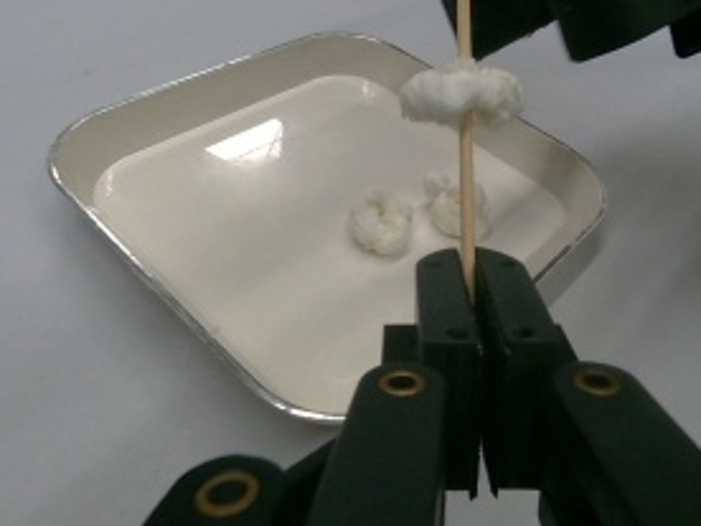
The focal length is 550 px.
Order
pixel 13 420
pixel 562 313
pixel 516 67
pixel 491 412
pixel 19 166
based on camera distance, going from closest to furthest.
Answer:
pixel 491 412 → pixel 13 420 → pixel 562 313 → pixel 19 166 → pixel 516 67

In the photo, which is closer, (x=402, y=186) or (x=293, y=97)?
(x=402, y=186)

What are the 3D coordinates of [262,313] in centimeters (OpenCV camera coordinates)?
(-2.6, 1.5, 16.9)

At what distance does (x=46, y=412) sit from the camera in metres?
0.147

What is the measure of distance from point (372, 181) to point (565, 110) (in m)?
0.117

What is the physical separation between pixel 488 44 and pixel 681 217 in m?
0.128

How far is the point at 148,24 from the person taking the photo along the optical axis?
281mm

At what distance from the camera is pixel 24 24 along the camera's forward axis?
10.65 inches

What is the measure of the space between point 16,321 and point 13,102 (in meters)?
0.110

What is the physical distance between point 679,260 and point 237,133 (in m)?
0.179

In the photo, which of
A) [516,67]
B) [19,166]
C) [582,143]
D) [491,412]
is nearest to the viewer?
[491,412]

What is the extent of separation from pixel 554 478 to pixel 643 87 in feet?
0.915

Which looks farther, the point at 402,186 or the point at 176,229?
the point at 402,186

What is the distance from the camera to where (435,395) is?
0.218 feet

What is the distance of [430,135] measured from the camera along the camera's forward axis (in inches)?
9.17

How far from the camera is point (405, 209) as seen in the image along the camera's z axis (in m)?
0.190

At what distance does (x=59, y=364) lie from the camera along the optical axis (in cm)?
15.6

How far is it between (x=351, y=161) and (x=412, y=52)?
10.2cm

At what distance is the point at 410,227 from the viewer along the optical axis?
0.614ft

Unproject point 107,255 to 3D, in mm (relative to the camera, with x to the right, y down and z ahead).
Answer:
(-76, -2, 182)

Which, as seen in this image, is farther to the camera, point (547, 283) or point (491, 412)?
point (547, 283)

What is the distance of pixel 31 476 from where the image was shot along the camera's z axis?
0.137 m

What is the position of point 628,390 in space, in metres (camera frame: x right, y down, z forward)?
(0.033, 0.015, 0.063)
